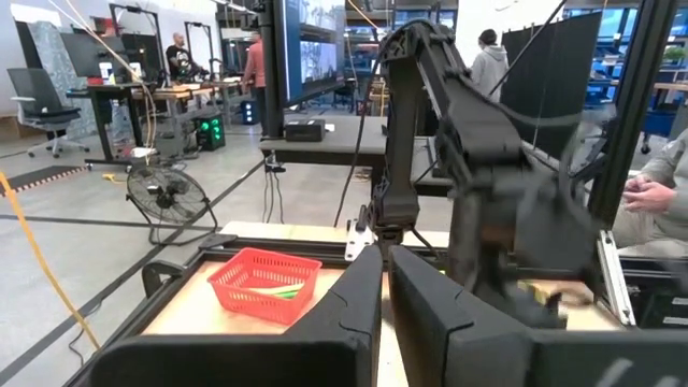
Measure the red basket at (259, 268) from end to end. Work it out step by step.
Physical size ≈ 16.0 cm
Edge pixels: (217, 271), (312, 295)
Size in pixels = √((312 - 217)² + (295 - 271)²) = 98 px
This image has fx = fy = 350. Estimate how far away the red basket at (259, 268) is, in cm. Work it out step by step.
Distance from the camera = focal length × physical size / size in pixels = 350 × 16.0 / 98 = 57.1 cm
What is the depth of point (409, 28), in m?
0.456
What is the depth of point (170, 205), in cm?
235.7
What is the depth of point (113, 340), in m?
0.471
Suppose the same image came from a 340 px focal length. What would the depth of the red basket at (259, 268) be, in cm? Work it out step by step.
Distance from the camera = focal length × physical size / size in pixels = 340 × 16.0 / 98 = 55.5 cm
